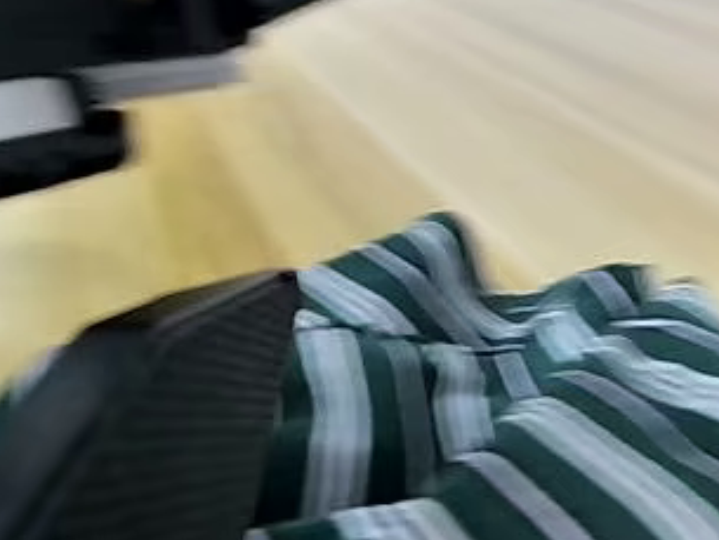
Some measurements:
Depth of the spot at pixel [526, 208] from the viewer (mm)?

Approximately 295 millimeters

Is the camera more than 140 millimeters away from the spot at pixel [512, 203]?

Yes

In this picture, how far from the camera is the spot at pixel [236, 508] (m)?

Approximately 0.090 meters

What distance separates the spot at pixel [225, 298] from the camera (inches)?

Approximately 3.4 inches

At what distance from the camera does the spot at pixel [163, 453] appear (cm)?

Approximately 7.0 centimeters

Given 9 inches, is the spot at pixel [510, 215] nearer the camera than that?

No

